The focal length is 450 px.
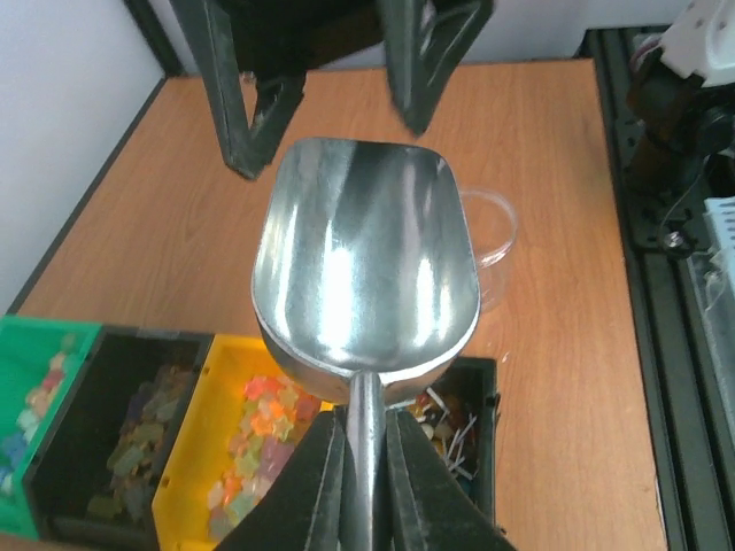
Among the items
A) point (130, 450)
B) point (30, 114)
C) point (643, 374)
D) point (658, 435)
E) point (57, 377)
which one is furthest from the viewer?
point (30, 114)

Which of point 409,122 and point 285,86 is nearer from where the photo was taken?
point 409,122

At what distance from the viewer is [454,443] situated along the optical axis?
371 mm

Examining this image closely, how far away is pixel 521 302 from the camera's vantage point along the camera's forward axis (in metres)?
0.452

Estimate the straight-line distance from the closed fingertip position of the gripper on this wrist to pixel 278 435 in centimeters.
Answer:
33.6

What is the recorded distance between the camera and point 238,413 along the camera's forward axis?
0.422 m

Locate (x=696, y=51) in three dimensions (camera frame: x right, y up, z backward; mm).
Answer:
(269, 183, -358)

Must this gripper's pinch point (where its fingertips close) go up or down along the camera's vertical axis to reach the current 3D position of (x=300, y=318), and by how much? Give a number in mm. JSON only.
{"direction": "up", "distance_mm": 25}

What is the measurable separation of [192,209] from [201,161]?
9.6 centimetres

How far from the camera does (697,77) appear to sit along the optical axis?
36.3 cm

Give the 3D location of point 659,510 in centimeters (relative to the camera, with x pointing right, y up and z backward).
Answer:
(22.6, -17.7, -33.8)

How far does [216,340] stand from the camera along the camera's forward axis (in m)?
0.393

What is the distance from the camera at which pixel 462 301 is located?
0.352ft

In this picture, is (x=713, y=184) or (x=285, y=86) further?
(x=713, y=184)

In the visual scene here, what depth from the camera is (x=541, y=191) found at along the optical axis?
52.6 cm

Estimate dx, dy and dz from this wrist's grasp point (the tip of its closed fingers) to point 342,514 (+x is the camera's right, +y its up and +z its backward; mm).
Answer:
(-4, -2, 27)

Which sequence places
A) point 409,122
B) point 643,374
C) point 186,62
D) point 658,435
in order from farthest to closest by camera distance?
1. point 186,62
2. point 643,374
3. point 658,435
4. point 409,122

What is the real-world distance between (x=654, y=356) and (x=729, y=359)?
0.059 m

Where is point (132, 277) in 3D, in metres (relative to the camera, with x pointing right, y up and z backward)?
(-0.288, 0.001, -0.558)

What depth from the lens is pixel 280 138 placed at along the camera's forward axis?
187 mm

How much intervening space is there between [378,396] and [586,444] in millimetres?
360

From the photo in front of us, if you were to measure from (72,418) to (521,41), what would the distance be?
779mm

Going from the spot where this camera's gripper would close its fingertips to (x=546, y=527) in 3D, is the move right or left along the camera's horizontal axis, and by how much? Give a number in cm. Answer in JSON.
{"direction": "right", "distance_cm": 14.1}

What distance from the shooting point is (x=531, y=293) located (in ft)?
1.495

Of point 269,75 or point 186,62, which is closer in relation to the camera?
point 269,75

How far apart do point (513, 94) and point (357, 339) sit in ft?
2.049

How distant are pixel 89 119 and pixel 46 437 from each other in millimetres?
521
